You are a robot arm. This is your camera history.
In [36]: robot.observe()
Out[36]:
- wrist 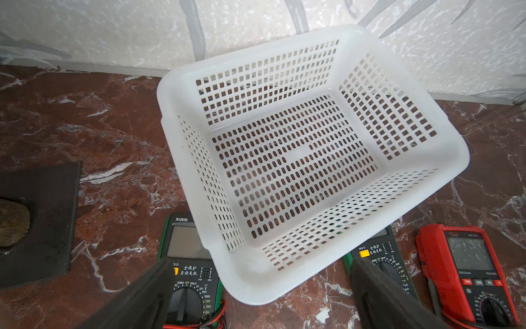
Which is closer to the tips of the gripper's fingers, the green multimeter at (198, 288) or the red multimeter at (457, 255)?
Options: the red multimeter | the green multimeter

the green multimeter

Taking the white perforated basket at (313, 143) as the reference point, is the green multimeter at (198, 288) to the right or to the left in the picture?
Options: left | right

left

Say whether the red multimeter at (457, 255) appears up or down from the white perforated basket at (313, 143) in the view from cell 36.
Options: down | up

down

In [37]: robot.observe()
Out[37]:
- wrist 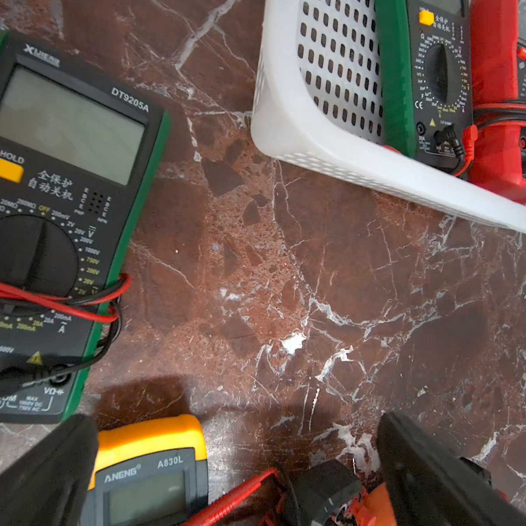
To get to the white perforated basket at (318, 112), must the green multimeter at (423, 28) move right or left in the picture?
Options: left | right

left

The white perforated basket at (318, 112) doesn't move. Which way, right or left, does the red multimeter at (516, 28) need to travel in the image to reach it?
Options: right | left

left

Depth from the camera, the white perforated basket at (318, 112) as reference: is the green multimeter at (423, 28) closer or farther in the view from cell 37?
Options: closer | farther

farther

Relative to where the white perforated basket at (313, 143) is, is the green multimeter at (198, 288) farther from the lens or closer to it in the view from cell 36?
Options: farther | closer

closer

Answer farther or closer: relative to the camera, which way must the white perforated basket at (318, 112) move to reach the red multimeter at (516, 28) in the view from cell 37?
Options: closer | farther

farther

